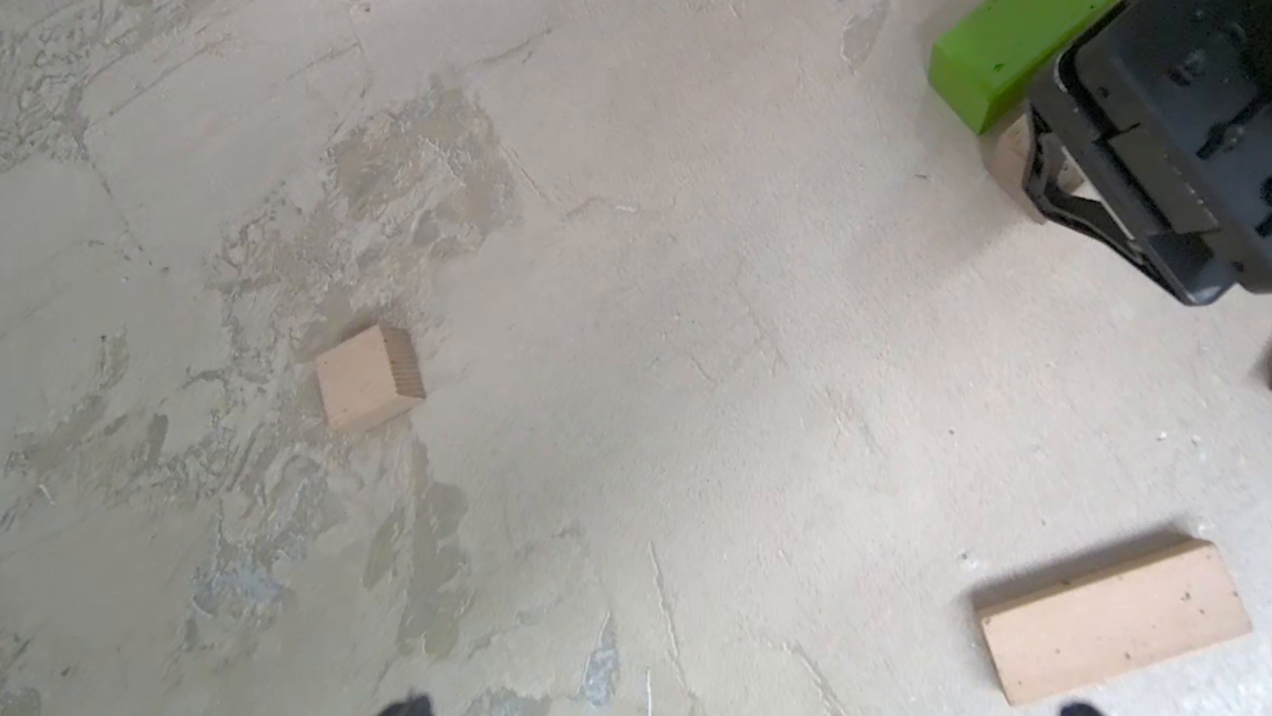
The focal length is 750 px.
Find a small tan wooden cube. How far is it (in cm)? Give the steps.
Pixel: (367, 369)
Edges: (348, 339), (387, 418)
Apparent span = √((387 - 348)² + (418 - 339)²) = 88 px
Physical span ≈ 3.3 cm
Distance from the camera = focal length · physical span / apparent span = 750 · 3.3 / 88 = 28.1 cm
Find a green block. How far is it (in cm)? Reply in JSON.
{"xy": [1046, 4], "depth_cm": 26.3}
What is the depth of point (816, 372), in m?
0.275
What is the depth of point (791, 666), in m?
0.253
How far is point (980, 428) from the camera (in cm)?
26.0
